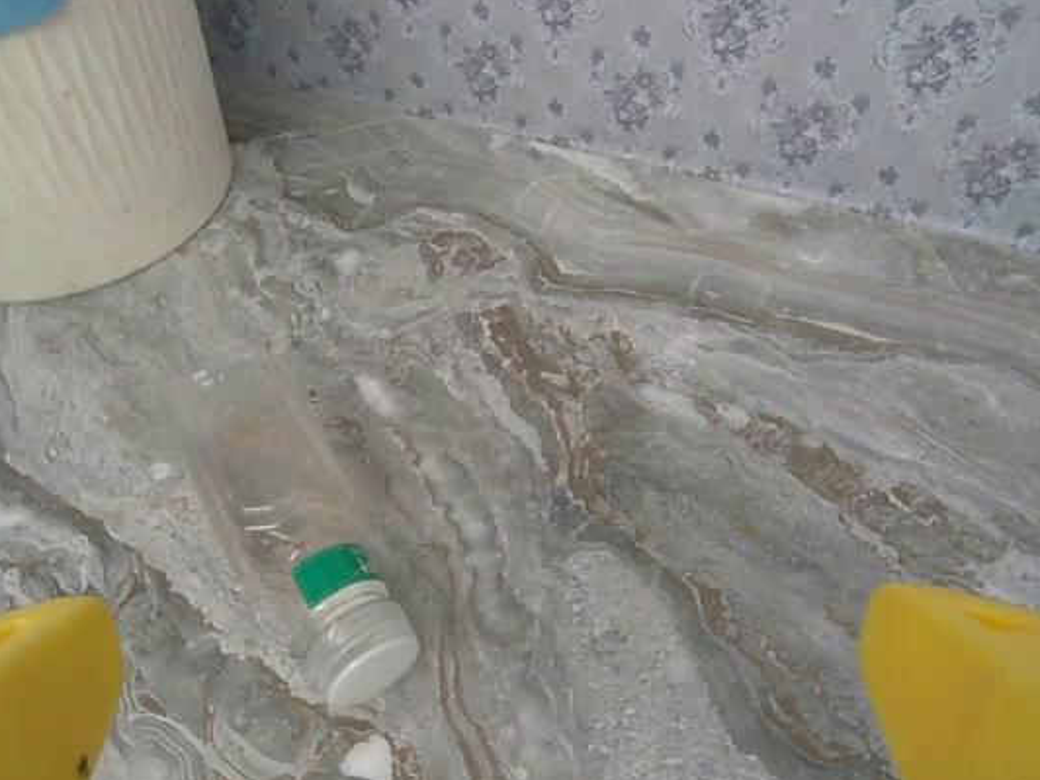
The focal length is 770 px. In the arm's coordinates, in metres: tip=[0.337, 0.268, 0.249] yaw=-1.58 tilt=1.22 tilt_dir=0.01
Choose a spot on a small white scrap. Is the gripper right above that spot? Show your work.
Small white scrap: pixel (366, 763)
Going straight down, the gripper lands: below the picture
Gap right in the picture ≈ -0.058 m
Gap up in the picture ≈ 0.049 m
Picture right, in the arm's axes = (cos(yaw), sin(yaw)) = (cos(-1.58), sin(-1.58)) = (-0.009, -1.000)
Picture up, in the arm's axes = (-sin(yaw), cos(yaw)) = (1.000, -0.009)
Move = gap right × picture right + gap up × picture up = -0.058 × (-0.009, -1.000) + 0.049 × (1.000, -0.009) = (0.050, 0.058) m
Goal = tip + move = (0.337, 0.268) + (0.050, 0.058) = (0.387, 0.326) m
Length of the move = √(0.050² + 0.058²) = 0.077 m
Lined up (within 0.02 m)? 0.077 ≥ 0.02, so no
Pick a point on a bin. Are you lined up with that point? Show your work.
Bin: pixel (30, 124)
Going straight down, the gripper lands: below the picture
Gap right in the picture ≈ -0.234 m
Gap up in the picture ≈ 0.310 m
Picture right, in the arm's axes = (cos(yaw), sin(yaw)) = (cos(-1.58), sin(-1.58)) = (-0.009, -1.000)
Picture up, in the arm's axes = (-sin(yaw), cos(yaw)) = (1.000, -0.009)
Move = gap right × picture right + gap up × picture up = -0.234 × (-0.009, -1.000) + 0.310 × (1.000, -0.009) = (0.312, 0.231) m
Goal = tip + move = (0.337, 0.268) + (0.312, 0.231) = (0.649, 0.499) m
Length of the move = √(0.312² + 0.231²) = 0.388 m
Lined up (within 0.02 m)? 0.388 ≥ 0.02, so no
